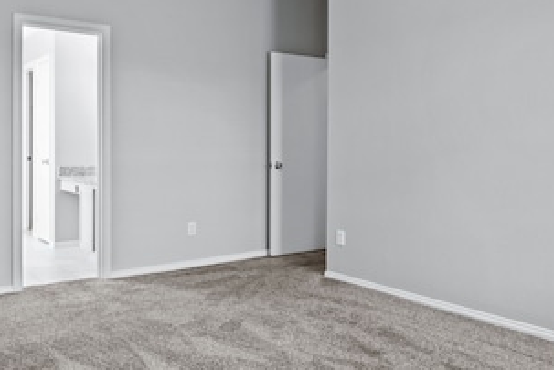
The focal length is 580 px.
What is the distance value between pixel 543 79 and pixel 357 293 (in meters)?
1.89

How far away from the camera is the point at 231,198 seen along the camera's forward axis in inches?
206

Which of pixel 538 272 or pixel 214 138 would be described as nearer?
pixel 538 272

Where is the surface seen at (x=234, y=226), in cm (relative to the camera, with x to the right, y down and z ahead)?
(-38, 36, 527)

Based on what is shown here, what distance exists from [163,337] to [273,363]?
701 mm

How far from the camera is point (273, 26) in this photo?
17.8 ft

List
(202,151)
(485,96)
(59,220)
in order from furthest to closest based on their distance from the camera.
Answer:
(59,220) → (202,151) → (485,96)

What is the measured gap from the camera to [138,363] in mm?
2877

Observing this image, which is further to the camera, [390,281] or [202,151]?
[202,151]

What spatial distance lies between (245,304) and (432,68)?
198 cm

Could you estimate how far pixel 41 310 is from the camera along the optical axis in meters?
3.75

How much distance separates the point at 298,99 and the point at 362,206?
160 cm

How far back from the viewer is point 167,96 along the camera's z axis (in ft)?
15.7

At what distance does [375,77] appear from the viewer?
4.20 metres

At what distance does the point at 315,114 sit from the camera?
5.71 meters

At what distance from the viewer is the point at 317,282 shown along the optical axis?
4.50 m

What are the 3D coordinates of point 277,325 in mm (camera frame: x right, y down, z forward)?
(-4, 814, 3486)

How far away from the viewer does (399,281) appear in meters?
4.13

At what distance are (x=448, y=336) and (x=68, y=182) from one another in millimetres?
4178

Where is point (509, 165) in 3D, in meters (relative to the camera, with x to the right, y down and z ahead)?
(1.35, -0.12, 3.42)

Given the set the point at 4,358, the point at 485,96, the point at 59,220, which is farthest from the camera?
the point at 59,220

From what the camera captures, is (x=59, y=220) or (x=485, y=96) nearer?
(x=485, y=96)

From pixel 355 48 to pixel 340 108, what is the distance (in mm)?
475
